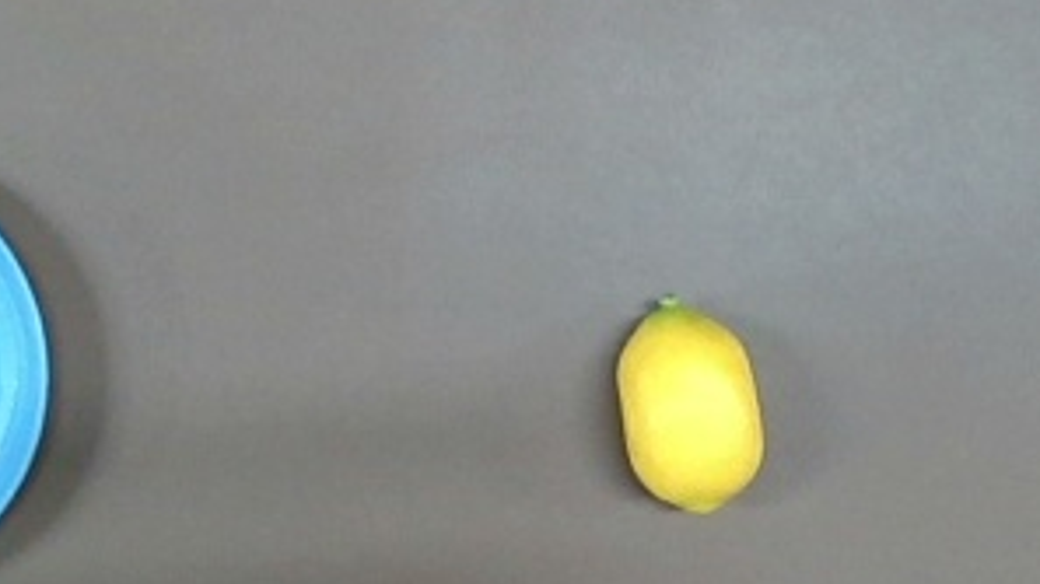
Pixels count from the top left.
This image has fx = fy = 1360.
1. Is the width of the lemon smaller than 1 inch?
no
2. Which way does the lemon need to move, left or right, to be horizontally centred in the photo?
left
